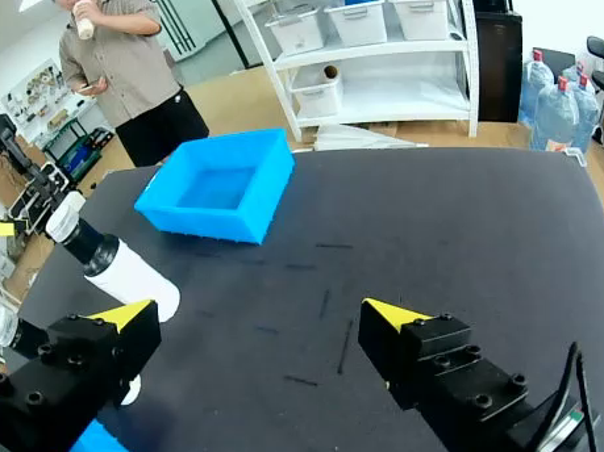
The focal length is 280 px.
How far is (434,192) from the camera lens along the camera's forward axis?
0.336 metres

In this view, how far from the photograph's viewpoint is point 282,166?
40.5 cm

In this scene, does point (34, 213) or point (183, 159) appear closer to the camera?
point (183, 159)

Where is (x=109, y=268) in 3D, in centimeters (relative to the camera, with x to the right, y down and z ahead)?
(-20.2, 5.0, 24.3)

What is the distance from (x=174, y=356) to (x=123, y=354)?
273mm

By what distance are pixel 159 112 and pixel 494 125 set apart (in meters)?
1.761

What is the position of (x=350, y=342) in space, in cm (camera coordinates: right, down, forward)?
(5.0, 11.6, 25.9)

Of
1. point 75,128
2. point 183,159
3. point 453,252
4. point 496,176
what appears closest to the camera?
point 453,252

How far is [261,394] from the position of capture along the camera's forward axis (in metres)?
0.245

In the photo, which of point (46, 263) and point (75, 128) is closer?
point (46, 263)

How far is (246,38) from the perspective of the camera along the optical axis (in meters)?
3.020

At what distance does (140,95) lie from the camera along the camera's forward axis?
2.818 ft

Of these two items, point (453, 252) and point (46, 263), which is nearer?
point (453, 252)

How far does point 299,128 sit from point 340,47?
62.4 cm

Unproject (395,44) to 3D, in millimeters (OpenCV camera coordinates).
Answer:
(469, -843, 1057)

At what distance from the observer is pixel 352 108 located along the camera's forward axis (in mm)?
1552

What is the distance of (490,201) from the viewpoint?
0.299m

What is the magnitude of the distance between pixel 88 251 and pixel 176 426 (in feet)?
0.722

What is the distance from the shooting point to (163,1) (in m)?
2.533

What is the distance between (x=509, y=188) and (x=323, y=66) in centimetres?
162.1

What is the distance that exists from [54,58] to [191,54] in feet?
8.196

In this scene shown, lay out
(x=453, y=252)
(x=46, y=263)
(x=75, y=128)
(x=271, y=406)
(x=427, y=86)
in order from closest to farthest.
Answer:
(x=271, y=406) < (x=453, y=252) < (x=46, y=263) < (x=427, y=86) < (x=75, y=128)

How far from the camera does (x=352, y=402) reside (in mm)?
220
